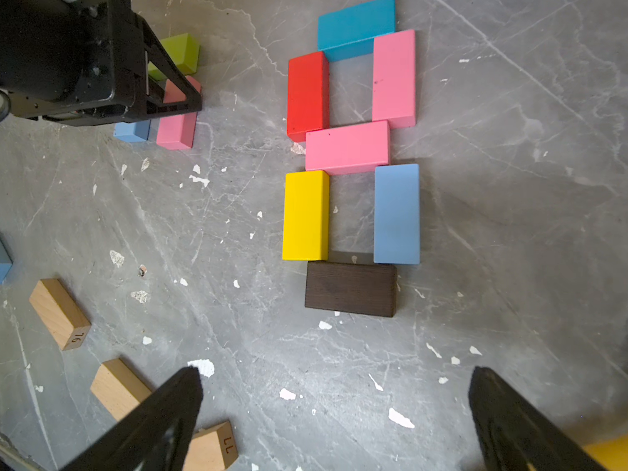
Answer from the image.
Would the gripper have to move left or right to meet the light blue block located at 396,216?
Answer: Right
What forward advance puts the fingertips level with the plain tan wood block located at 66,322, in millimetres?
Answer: 129 mm
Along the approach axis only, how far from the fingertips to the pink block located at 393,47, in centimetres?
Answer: 16.4 cm
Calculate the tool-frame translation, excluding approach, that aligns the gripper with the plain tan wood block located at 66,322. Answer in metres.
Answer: 0.244 m left, 0.105 m down
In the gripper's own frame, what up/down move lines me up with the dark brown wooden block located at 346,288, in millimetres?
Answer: 29 mm down
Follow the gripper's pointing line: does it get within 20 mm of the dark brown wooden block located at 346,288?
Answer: Nope
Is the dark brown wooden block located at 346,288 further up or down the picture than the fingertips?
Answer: Up
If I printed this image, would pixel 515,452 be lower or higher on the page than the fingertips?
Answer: Lower
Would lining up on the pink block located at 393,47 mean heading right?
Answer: Yep
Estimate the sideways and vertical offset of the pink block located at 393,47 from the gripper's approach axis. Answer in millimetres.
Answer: 43 mm right, 102 mm up
